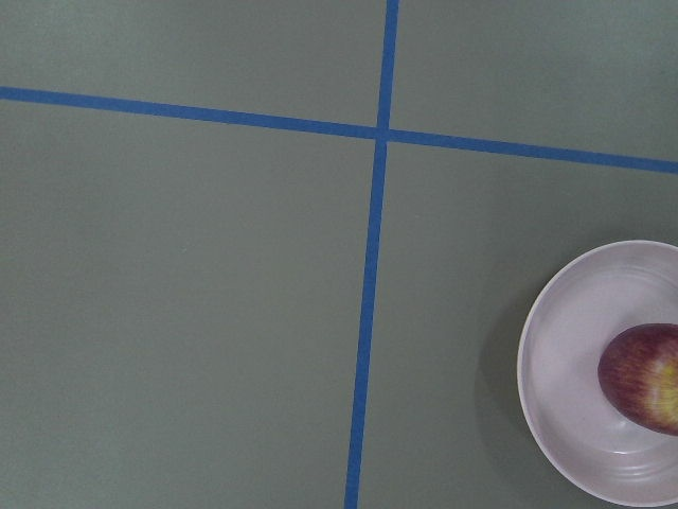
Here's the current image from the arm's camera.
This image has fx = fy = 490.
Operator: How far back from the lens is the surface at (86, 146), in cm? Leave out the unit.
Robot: 38.6
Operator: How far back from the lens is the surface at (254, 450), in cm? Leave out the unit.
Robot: 37.9
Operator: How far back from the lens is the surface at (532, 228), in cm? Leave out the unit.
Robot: 41.0
